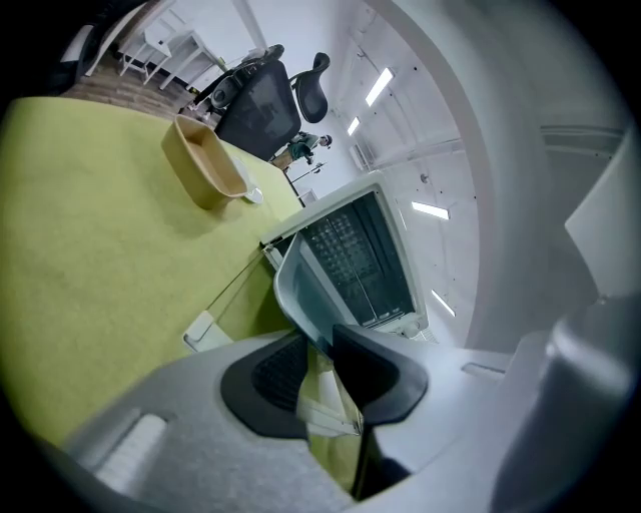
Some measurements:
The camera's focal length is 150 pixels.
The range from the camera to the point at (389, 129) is 303.9 cm.
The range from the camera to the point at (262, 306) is 23.4 cm.
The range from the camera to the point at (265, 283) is 27.2 cm.
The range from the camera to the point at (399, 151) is 327.7 cm.
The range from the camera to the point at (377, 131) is 349.4 cm.
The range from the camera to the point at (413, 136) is 252.7 cm.
